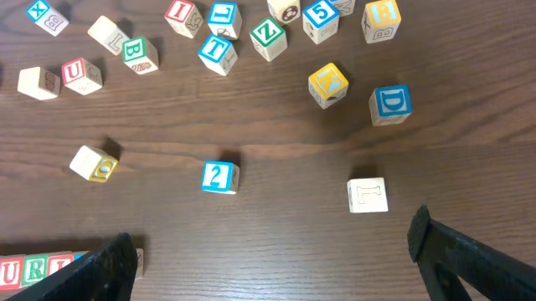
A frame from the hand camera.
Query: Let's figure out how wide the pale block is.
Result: 33 millimeters
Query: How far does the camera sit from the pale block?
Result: 244 millimeters
